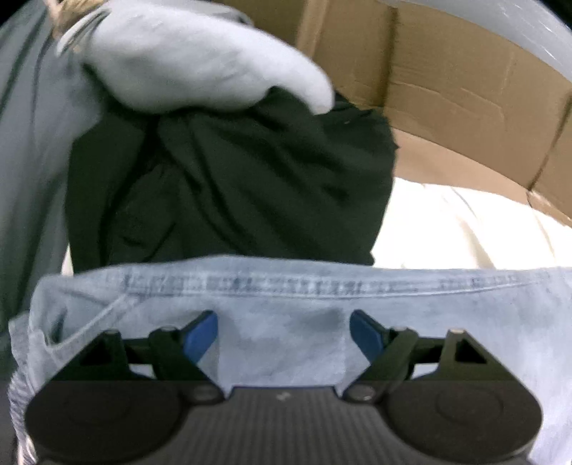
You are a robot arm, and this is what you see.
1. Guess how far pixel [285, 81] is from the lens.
7.5 inches.
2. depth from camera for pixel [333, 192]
7.6 inches.
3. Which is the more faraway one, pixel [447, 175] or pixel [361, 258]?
Pixel [447, 175].
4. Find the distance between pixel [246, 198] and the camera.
7.6 inches.
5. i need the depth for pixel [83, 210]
6.8 inches.
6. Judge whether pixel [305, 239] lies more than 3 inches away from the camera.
Yes.
